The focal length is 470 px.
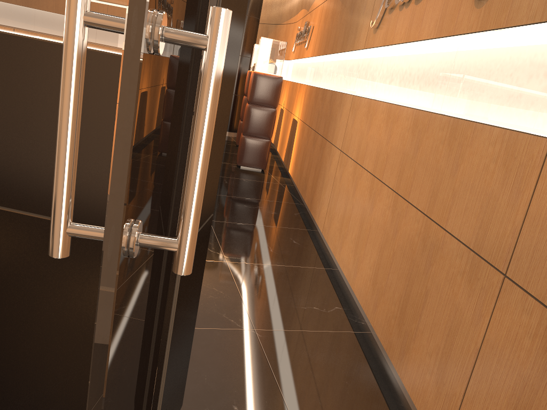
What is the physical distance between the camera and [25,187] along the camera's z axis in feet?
4.71

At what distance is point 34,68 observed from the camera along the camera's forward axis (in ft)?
4.41

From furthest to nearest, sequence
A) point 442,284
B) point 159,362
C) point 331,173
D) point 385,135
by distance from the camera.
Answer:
1. point 331,173
2. point 385,135
3. point 442,284
4. point 159,362

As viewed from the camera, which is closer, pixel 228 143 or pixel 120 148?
pixel 120 148

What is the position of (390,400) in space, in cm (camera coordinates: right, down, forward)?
(60, 101, 244)

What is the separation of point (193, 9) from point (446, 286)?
68.8 inches

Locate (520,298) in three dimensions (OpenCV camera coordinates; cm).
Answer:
(86, 33, 165)

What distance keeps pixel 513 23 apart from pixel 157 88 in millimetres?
1877

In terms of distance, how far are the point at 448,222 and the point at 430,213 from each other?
0.20 metres

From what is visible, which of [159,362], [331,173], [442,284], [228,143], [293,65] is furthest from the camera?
[228,143]

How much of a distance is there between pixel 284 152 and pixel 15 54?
6.94 m

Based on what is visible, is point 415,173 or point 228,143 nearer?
point 415,173

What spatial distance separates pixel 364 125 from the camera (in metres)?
3.81

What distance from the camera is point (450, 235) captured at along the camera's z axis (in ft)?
7.18

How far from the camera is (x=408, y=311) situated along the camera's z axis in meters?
2.49

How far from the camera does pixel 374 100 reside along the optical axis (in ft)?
12.0

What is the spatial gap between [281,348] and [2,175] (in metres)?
1.80

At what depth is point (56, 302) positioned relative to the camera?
59.9 inches

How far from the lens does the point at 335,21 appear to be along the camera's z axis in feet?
18.6

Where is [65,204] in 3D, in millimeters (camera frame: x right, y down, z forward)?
(-243, -1, 555)

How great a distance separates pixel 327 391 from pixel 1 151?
1.85m

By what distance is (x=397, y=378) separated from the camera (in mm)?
2619

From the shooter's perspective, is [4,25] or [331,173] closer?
[4,25]
